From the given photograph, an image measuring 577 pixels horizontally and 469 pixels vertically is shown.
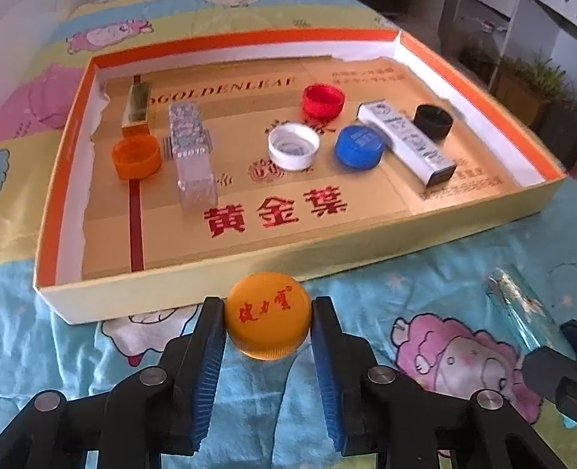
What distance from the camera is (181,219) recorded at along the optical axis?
18.1 centimetres

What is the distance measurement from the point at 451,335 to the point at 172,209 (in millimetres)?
155

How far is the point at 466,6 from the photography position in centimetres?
120.6

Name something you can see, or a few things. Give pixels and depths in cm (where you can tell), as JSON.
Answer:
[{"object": "shallow cardboard box", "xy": [173, 291], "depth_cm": 13.8}, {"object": "orange bottle cap", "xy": [269, 317], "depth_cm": 11.5}, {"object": "clear lighter", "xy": [190, 154]}, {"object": "white lighter", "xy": [411, 144], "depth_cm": 21.7}]

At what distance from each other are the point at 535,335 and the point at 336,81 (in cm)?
24.8

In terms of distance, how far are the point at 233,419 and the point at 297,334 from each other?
0.155 feet

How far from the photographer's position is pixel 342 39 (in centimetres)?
30.4

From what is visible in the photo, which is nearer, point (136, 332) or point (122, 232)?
point (136, 332)

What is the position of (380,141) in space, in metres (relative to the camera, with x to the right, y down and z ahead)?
(0.058, -0.058, 0.215)

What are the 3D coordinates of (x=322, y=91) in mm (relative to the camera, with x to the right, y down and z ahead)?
(26, -105, 250)

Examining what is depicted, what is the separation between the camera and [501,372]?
0.457ft

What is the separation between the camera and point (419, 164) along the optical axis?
21.1cm

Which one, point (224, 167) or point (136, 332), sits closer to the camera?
point (136, 332)

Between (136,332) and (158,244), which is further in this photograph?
(158,244)

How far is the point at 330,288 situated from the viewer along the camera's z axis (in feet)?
0.531

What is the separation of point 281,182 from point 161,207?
69 millimetres

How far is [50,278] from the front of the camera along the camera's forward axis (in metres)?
0.127

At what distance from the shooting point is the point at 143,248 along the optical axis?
16.8 cm
